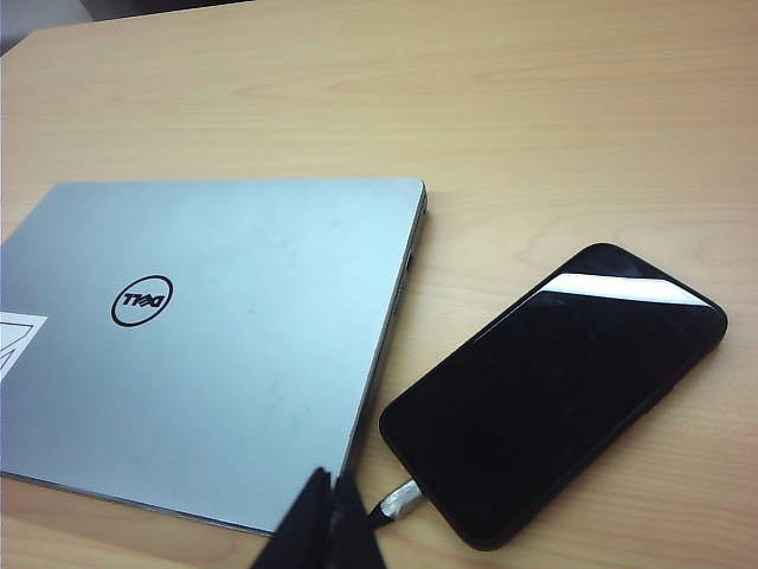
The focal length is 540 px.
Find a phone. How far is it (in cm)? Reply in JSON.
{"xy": [493, 432], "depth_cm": 24.3}
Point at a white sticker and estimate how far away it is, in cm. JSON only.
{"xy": [19, 328], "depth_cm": 34.6}
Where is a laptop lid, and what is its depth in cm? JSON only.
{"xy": [196, 366], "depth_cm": 29.5}
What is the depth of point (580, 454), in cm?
22.9
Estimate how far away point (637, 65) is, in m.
0.420
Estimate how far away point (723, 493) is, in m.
0.218
